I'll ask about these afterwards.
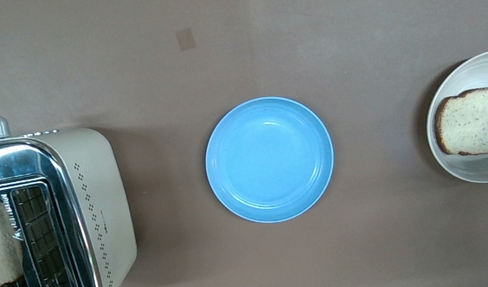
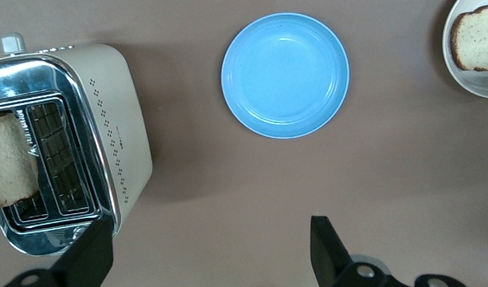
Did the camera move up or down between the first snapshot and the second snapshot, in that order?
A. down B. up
A
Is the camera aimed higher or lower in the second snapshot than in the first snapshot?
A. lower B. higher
A
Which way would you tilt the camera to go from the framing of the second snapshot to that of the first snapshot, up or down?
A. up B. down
A
